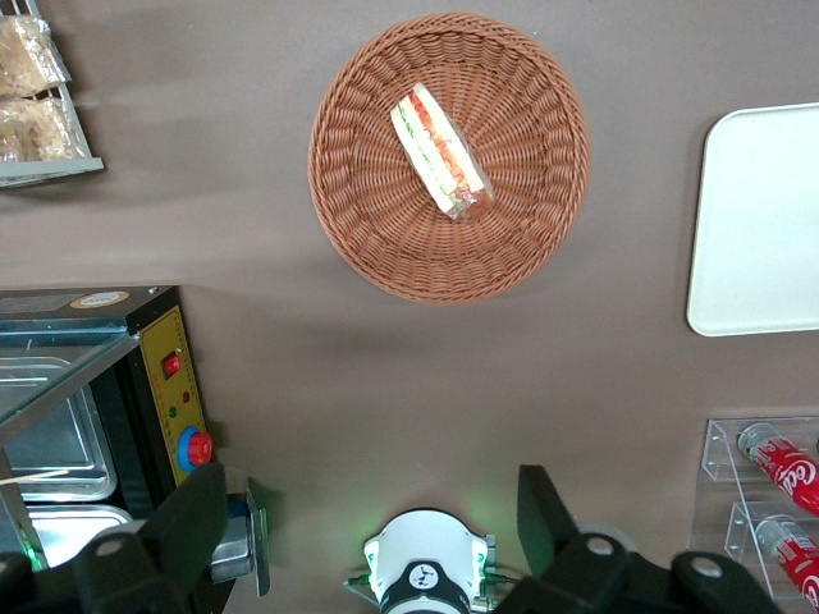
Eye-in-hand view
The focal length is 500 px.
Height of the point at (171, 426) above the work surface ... 3.7 inches
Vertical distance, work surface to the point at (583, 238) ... 0.0 inches
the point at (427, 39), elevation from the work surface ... 1.8 inches
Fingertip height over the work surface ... 18.0 inches
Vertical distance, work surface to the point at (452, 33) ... 2.1 inches
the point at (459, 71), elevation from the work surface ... 0.6 inches
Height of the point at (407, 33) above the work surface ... 2.3 inches
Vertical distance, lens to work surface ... 23.3 inches
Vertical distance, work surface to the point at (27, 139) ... 2.1 inches
